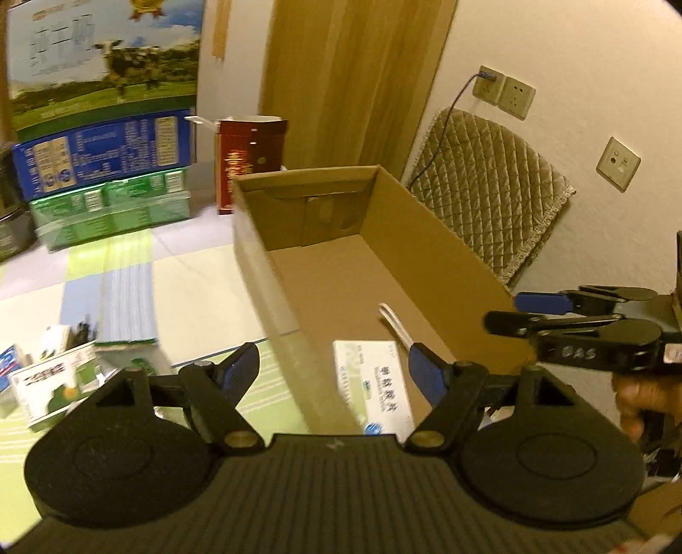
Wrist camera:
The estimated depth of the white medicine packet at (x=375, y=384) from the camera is 32.4 centimeters.
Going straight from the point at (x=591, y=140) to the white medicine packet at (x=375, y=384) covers 63.5 centimeters.
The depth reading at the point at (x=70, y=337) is 25.9 centimeters.
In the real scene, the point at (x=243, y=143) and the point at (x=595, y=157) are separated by 67.2 centimeters, point to point.
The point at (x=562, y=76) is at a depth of 45.0 centimeters.
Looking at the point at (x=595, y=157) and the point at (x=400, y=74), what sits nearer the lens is the point at (x=595, y=157).
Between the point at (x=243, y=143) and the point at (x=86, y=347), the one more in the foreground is the point at (x=86, y=347).
